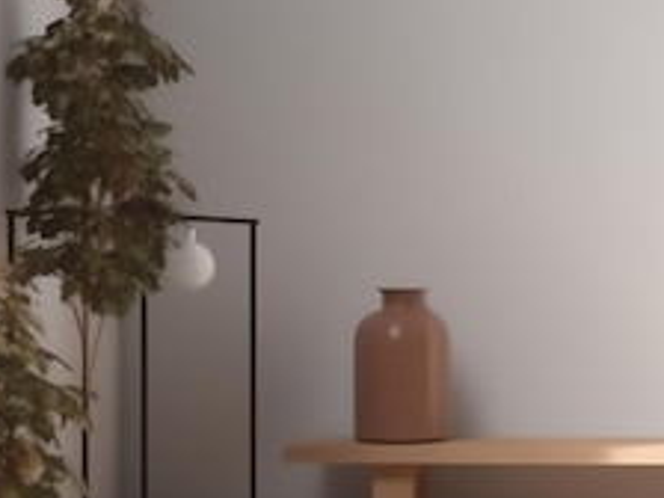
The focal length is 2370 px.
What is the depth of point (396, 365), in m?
5.363
